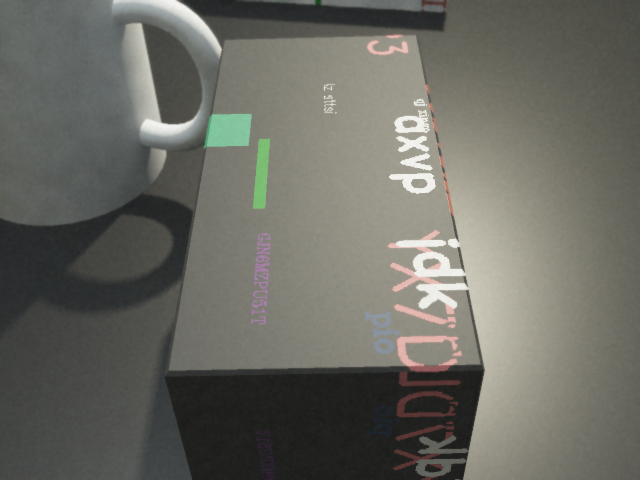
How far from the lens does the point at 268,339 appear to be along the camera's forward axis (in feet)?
0.498

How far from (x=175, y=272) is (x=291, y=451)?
0.117 meters

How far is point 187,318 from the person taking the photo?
0.156 metres

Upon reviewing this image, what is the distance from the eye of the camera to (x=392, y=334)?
152 millimetres

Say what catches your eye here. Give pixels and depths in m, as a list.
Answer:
- box (324, 274): 0.164 m

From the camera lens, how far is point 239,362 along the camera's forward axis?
0.485ft

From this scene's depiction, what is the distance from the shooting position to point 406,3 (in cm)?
40.1

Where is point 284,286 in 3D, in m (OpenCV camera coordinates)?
(-0.007, 0.010, 0.162)

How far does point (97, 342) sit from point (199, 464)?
91mm

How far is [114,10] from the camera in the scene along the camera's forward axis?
0.831 ft

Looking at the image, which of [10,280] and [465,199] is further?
[465,199]

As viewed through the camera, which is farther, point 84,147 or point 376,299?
point 84,147

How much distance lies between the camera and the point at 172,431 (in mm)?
221

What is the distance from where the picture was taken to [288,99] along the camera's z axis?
0.703 feet

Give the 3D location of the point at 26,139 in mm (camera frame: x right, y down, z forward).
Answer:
(-100, -34, 261)

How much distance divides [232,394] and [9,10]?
0.485 feet

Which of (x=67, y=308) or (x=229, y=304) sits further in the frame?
(x=67, y=308)

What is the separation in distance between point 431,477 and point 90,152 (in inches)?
6.63
